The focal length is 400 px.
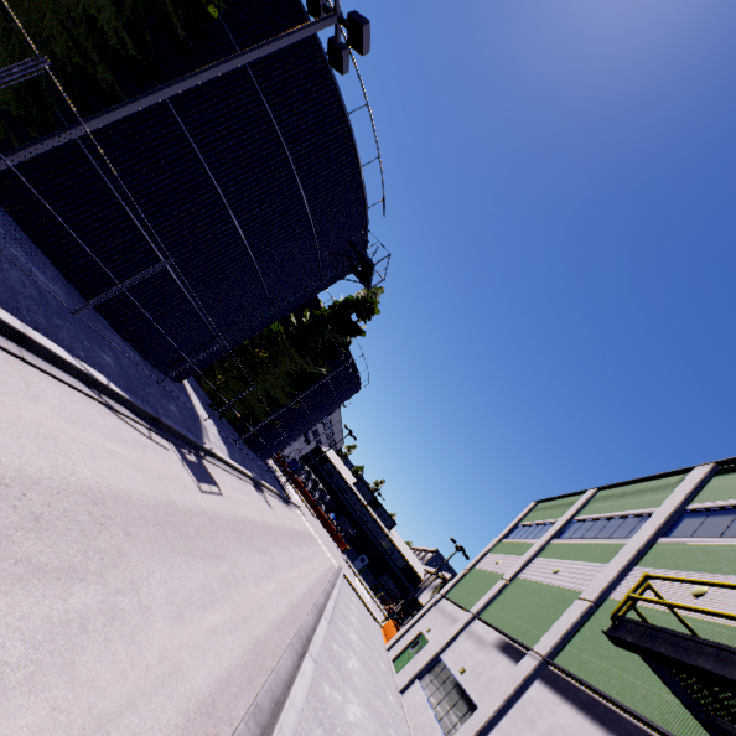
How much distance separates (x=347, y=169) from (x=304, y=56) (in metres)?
4.10

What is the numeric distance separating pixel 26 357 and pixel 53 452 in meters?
2.22

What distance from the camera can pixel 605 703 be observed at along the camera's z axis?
958 centimetres

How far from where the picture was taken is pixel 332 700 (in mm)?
10121

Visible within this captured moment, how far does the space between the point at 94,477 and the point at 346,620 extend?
1941cm

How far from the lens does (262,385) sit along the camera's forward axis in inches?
1125

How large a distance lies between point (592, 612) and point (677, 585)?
2.97 m

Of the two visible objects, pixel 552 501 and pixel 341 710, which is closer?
pixel 341 710

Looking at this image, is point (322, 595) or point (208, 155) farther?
point (322, 595)

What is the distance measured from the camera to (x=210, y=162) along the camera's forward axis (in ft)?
47.2

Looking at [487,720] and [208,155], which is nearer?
[487,720]

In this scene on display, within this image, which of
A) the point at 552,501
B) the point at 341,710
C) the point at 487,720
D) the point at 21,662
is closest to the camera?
the point at 21,662

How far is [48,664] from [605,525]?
21129 millimetres

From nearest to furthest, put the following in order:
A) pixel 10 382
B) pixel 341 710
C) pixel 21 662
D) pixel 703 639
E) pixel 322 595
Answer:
pixel 21 662 → pixel 703 639 → pixel 10 382 → pixel 341 710 → pixel 322 595

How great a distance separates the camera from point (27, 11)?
29.2ft

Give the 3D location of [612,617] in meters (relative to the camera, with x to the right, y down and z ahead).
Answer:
(3.97, 4.06, 6.41)

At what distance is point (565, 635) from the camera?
1287cm

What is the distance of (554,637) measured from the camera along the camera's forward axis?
42.9 ft

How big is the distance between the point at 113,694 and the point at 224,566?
5441 millimetres

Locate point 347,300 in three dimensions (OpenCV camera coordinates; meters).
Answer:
(-1.69, -5.36, 31.70)

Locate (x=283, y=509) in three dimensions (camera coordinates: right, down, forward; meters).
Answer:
(-6.00, 9.96, 27.47)

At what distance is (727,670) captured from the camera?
14.3 feet

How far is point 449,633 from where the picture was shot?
65.9 feet
